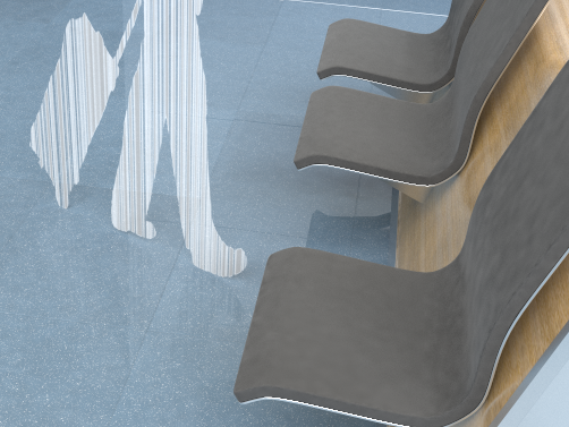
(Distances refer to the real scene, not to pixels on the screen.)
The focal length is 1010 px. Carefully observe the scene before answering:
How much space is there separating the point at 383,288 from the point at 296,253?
20cm

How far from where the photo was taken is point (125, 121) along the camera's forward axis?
2803 mm

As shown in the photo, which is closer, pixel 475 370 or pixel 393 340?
pixel 475 370

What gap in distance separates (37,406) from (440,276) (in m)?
0.96

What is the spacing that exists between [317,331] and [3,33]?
3.01 meters

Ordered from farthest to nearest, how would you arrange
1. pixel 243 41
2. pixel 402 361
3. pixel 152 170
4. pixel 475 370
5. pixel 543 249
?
pixel 243 41, pixel 152 170, pixel 402 361, pixel 475 370, pixel 543 249

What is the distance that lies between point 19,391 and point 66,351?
0.18 meters

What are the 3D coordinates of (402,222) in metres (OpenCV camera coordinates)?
(0.35, 0.03, 2.99)

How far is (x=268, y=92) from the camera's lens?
4.04 meters

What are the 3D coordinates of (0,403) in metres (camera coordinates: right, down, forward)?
(-0.65, 0.44, 2.28)

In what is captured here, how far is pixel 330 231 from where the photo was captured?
3.08 metres

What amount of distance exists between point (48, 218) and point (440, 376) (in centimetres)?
160

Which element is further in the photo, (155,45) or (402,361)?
(155,45)

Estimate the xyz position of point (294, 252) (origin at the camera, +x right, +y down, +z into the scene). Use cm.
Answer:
(2, 8, 216)

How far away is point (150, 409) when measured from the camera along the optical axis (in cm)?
230

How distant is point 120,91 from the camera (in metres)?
3.95

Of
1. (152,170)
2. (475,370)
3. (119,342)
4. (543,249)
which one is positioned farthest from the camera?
(152,170)

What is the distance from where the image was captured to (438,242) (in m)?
2.50

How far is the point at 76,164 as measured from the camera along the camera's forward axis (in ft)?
9.82

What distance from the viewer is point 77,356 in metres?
2.46

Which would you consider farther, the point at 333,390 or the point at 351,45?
the point at 351,45

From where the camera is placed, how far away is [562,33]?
7.83 ft

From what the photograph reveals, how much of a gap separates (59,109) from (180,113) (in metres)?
0.47
